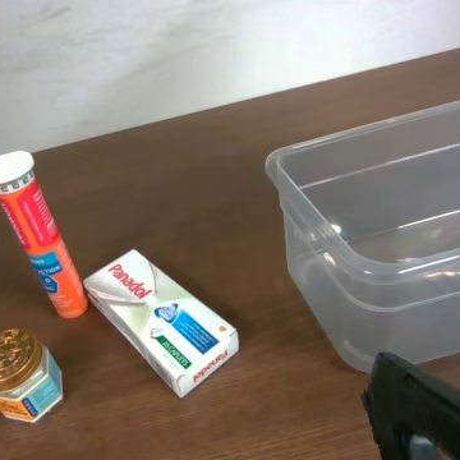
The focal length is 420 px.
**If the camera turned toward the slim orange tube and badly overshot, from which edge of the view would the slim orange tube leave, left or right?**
right

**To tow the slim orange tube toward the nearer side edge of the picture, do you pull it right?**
no

